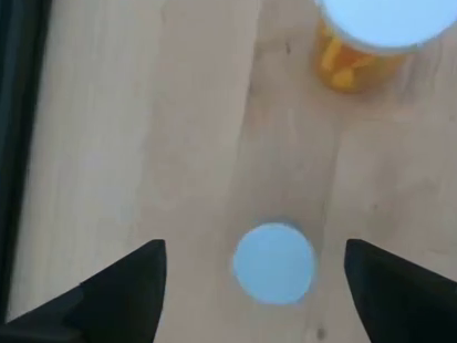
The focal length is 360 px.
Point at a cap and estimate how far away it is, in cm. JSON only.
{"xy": [385, 21], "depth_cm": 10.7}
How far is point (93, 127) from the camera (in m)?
0.192
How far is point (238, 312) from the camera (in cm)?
17.9
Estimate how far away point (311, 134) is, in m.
0.173
